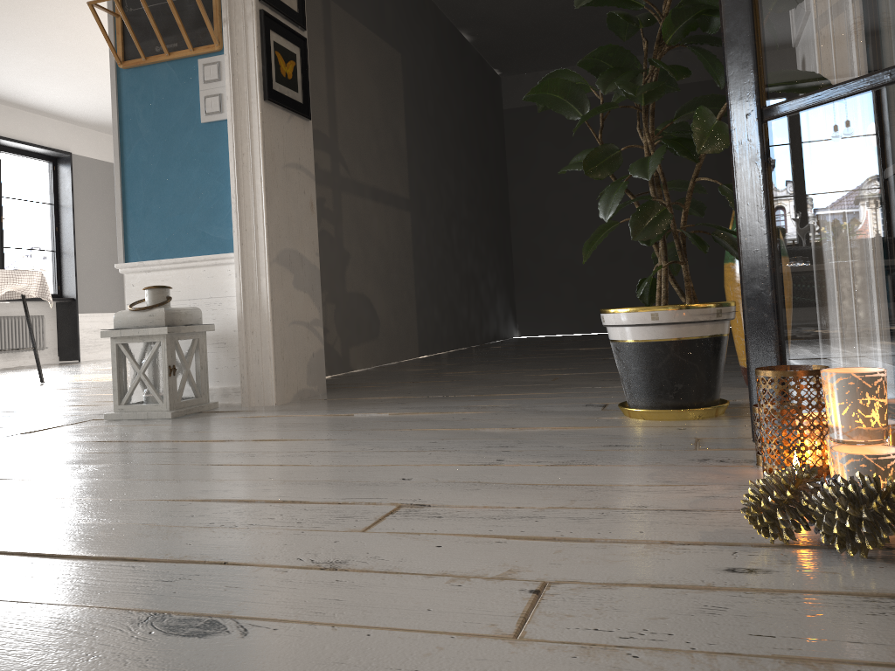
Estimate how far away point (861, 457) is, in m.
1.051
